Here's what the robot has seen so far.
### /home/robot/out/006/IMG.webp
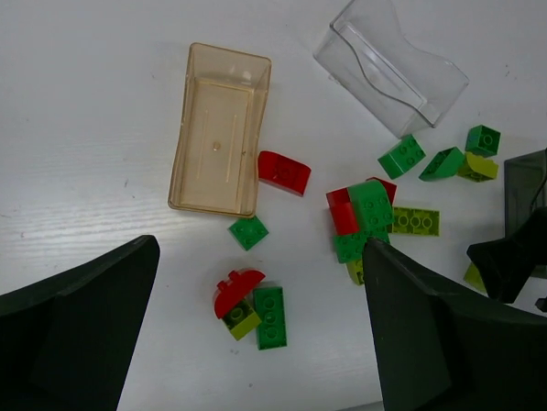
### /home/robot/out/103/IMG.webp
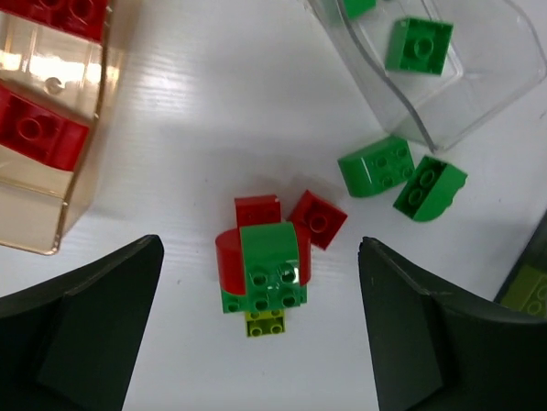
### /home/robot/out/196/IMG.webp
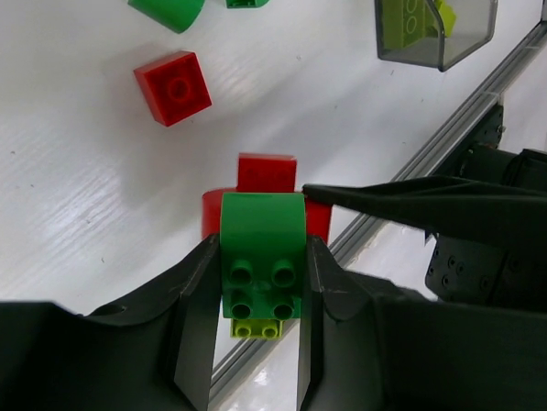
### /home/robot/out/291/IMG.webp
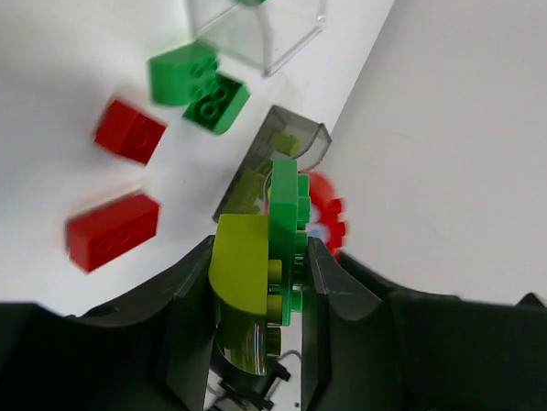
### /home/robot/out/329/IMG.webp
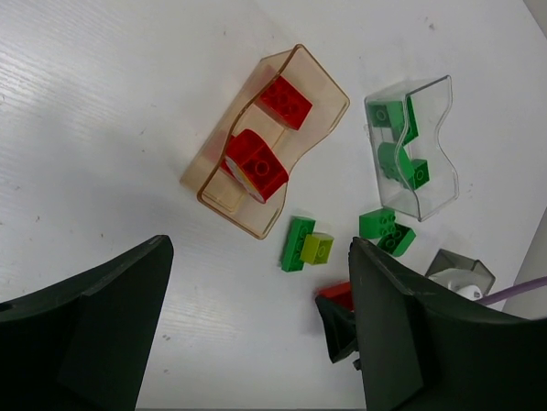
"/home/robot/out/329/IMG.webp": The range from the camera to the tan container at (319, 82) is 0.34m.
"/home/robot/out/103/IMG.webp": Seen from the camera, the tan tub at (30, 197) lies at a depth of 0.24m.
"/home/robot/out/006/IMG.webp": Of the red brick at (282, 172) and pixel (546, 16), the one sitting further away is pixel (546, 16).
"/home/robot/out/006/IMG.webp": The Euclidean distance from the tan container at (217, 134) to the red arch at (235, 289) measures 0.17m.
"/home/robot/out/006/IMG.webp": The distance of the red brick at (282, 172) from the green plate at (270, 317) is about 0.16m.
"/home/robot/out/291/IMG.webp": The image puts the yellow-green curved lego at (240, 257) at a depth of 0.12m.
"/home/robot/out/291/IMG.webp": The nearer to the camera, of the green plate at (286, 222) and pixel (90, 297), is the green plate at (286, 222).
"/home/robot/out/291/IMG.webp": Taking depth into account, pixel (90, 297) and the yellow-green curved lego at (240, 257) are 0.23m apart.
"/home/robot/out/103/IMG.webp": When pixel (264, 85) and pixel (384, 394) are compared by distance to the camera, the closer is pixel (384, 394).
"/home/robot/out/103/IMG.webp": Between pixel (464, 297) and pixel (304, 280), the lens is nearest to pixel (464, 297).
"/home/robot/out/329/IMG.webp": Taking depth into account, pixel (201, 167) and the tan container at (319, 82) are 0.14m apart.
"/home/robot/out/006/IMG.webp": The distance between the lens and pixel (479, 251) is 0.38m.
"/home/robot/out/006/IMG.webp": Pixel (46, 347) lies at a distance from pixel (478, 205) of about 0.51m.
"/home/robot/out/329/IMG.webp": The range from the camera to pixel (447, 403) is 0.06m.
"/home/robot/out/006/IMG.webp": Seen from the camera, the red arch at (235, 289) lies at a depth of 0.36m.
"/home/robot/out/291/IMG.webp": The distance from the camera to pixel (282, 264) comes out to 0.13m.
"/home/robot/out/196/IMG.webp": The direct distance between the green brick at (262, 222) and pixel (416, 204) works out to 0.06m.
